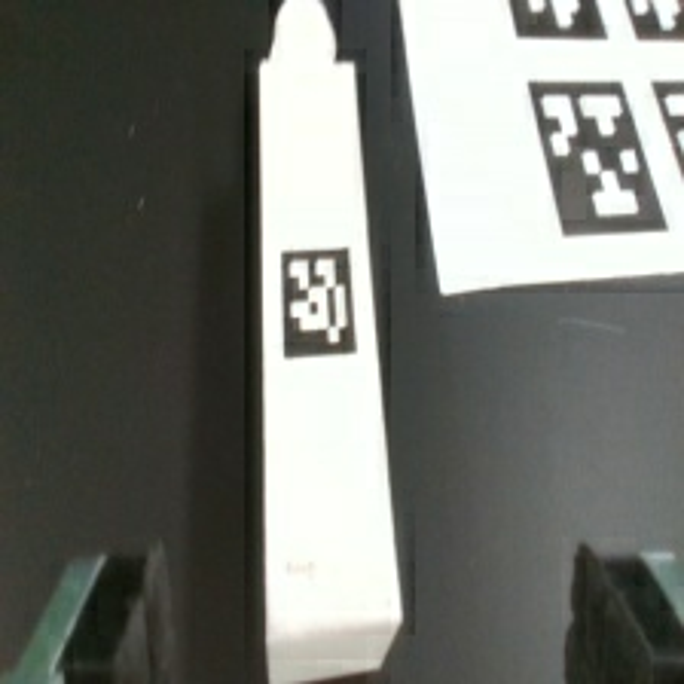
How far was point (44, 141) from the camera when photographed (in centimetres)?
17.6

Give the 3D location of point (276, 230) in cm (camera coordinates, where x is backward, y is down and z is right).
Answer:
(-13.7, -1.7, -2.0)

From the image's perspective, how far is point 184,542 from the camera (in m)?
0.141

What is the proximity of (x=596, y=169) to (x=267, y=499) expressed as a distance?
0.162 metres

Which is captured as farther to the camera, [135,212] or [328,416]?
[135,212]

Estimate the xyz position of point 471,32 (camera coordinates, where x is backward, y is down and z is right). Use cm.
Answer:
(-21.9, -7.8, 5.7)

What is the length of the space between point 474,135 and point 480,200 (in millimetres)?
19

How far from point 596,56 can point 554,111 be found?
3.4cm

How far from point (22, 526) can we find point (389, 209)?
0.132 m

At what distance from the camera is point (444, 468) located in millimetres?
156

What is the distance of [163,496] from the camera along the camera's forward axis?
14.4cm

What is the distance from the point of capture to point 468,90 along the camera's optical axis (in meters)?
0.208

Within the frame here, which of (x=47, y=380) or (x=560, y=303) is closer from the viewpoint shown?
(x=47, y=380)

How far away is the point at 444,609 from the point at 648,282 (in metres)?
0.114

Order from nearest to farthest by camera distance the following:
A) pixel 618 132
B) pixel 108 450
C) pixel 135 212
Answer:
pixel 108 450, pixel 135 212, pixel 618 132

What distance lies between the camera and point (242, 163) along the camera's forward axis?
0.183 m

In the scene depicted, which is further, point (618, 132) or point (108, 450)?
point (618, 132)

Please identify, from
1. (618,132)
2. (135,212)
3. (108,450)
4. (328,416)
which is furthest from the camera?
(618,132)

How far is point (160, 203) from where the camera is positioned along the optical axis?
17.4cm

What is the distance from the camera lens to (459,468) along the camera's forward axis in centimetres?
15.7

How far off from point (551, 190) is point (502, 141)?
0.074 feet

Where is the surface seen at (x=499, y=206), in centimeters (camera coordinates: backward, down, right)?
(-19.1, -2.9, 6.0)

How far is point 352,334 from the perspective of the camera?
0.426 ft
